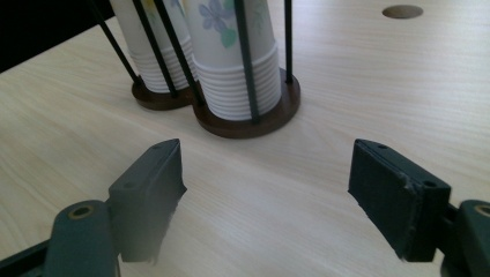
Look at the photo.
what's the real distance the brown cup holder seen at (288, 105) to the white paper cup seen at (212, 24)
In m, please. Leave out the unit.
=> 0.097
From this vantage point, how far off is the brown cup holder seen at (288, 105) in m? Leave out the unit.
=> 0.227
